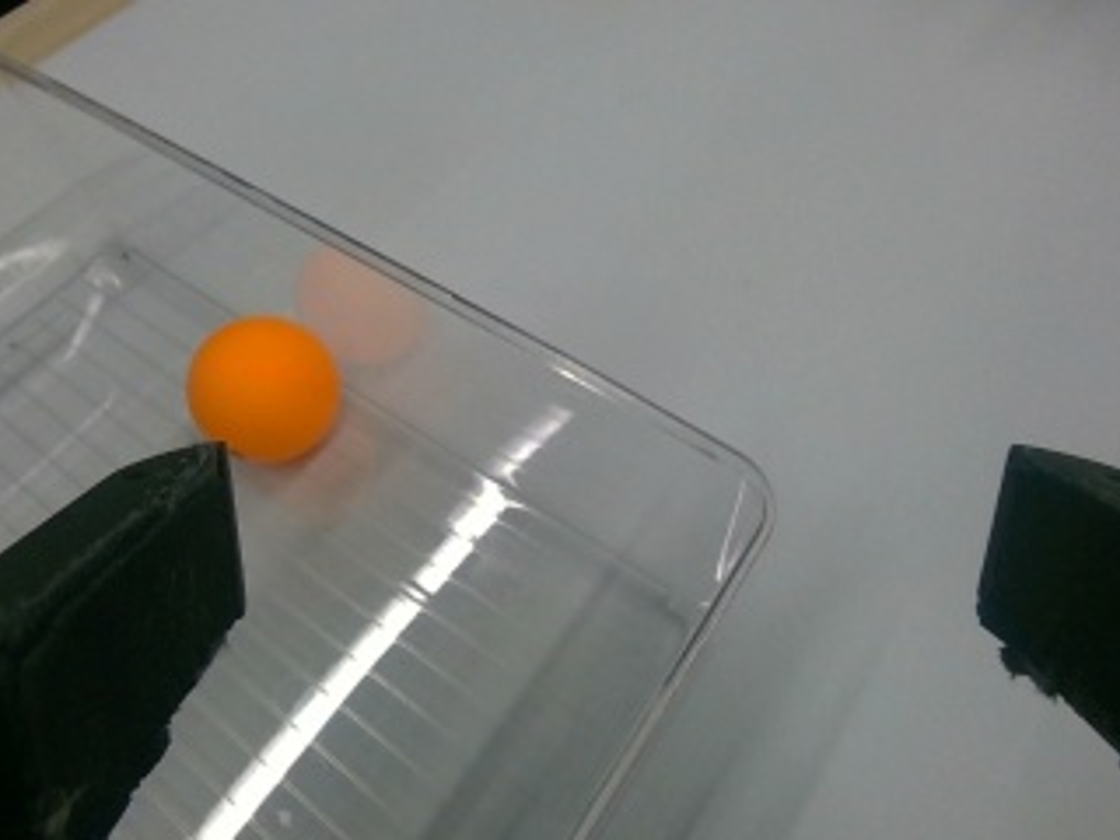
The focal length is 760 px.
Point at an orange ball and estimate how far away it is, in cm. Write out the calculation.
Pixel: (260, 376)
Edge pixels: (187, 388), (337, 388)
Size in pixels = 337 - 187 = 150 px
Real size ≈ 4.0 cm
Depth = focal length * real size / size in pixels = 760 * 4.0 / 150 = 20.3 cm
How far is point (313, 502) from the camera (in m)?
0.22
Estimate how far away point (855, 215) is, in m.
0.27
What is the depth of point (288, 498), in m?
0.23
